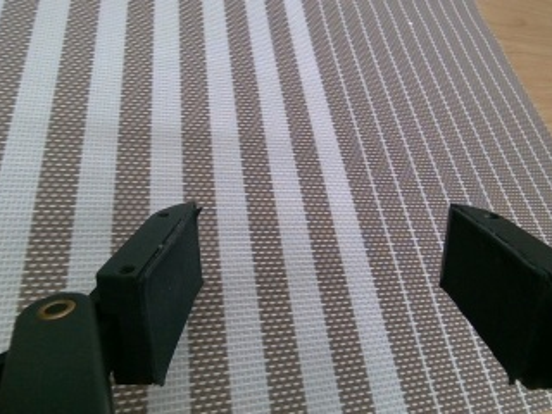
Along the camera's viewing axis, pixel 545,221 is 0.182 m out.
The distance from the camera to pixel 18,142 comes out to 0.126 m.
In this image, the depth of pixel 221,309 is roughly 0.120 m.
Seen from the camera, of pixel 292,85 and pixel 35,168 the further one is pixel 292,85.
The estimated depth of pixel 471,199 from the camera is 0.175 m.
The camera sees pixel 206,52 at a depth of 0.171 m.
The straight-line distance between pixel 545,221 and pixel 35,168 is 0.223 m.
Measured in 3D, the distance from pixel 18,142 to pixel 221,309 is 0.088 m.
